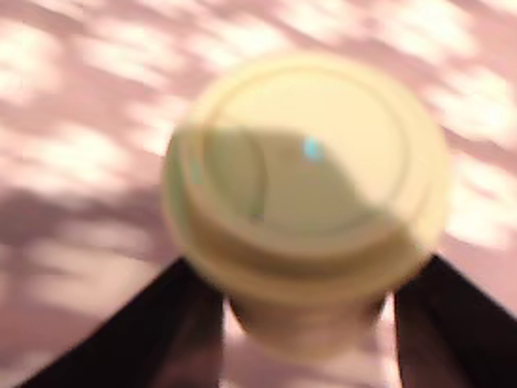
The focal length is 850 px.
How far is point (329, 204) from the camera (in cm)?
9.7
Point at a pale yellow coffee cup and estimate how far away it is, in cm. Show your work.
Location: (304, 166)
Endpoints: (207, 90), (400, 283)
Size in the image = sqrt((400 - 207)^2 + (283 - 90)^2) = 273 px
True size ≈ 3.4 cm
Depth = focal length * true size / size in the image = 850 * 3.4 / 273 = 10.6 cm
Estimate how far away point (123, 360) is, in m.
0.089
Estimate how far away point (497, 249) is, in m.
0.262
